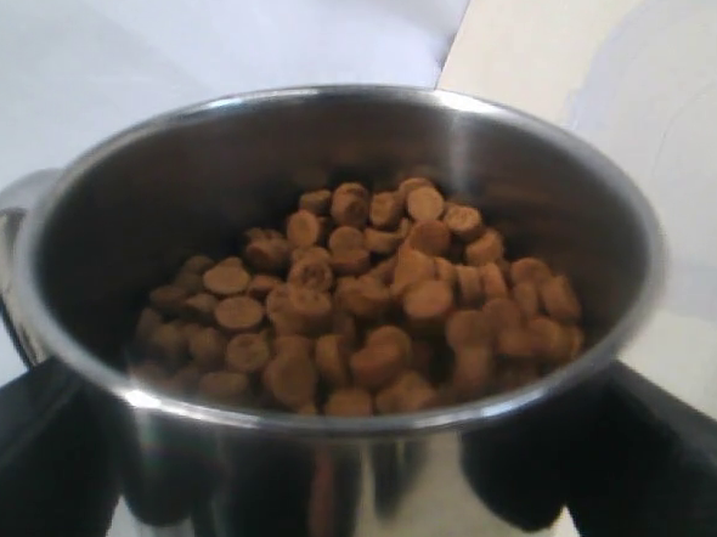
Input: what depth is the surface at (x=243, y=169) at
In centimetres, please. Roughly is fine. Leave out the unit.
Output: 13
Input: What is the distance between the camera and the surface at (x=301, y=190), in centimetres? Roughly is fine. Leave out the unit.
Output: 14
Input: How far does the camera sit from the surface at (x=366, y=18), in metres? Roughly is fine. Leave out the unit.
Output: 0.41
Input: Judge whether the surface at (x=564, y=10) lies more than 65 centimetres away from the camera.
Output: No.
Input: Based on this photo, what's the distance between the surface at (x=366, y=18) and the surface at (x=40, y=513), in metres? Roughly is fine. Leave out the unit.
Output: 0.39
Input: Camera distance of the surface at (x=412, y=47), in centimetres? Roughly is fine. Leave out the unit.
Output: 44
